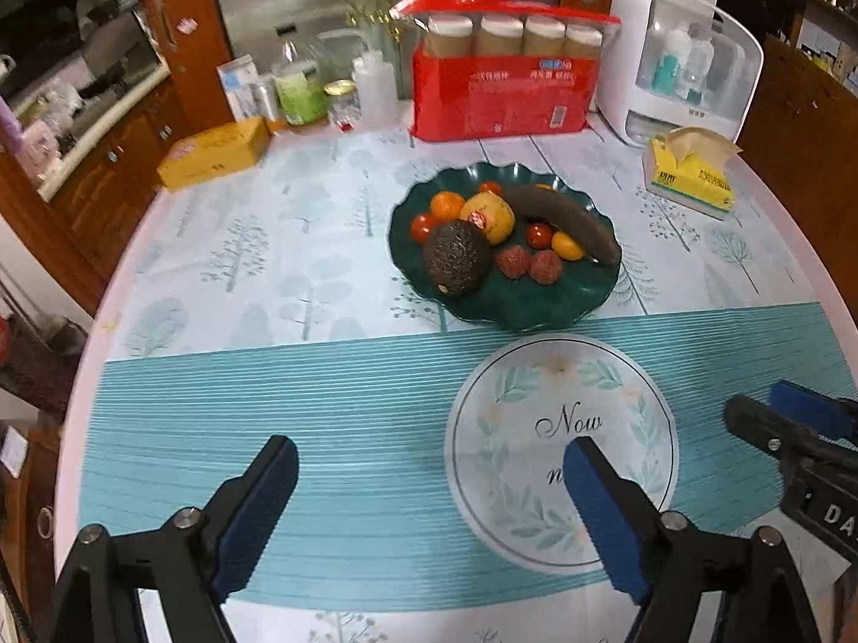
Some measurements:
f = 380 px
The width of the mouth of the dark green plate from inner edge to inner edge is 220 mm.
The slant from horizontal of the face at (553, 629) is 0°.
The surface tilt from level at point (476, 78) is 83°.
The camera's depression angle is 57°.
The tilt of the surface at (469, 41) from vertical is 7°.
